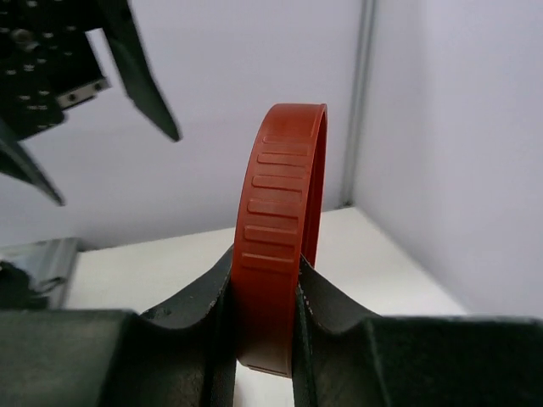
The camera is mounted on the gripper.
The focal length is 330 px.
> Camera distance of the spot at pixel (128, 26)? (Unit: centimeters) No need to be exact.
21 centimeters.
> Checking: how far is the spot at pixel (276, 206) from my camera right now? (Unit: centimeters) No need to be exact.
10 centimeters.
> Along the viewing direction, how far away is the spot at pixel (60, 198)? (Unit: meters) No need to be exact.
0.18 meters.
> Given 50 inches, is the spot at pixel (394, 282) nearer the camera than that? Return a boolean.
True
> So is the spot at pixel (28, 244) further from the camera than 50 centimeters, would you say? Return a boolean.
True
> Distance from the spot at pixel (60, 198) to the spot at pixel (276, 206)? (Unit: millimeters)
148 millimeters.
